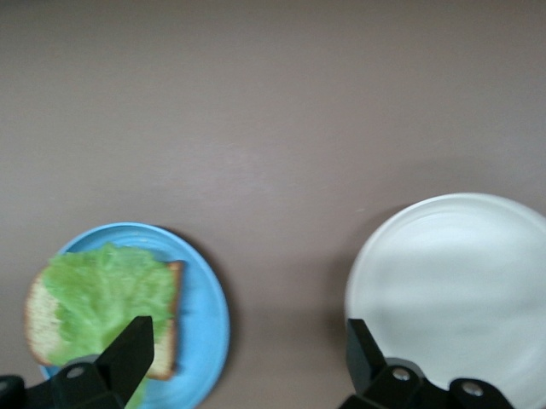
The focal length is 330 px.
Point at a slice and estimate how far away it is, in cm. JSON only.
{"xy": [88, 294], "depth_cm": 28.2}
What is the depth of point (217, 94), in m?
0.339
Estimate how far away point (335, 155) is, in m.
0.322
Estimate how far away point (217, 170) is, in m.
0.336
